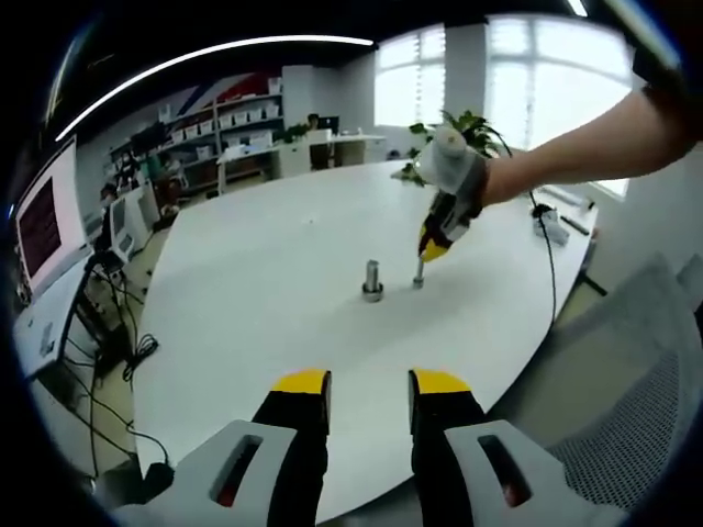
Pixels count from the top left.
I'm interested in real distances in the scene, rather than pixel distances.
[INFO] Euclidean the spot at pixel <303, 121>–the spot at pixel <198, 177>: 2.719 meters
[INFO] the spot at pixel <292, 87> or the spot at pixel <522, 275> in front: the spot at pixel <522, 275>
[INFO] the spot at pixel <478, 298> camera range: 0.381 meters
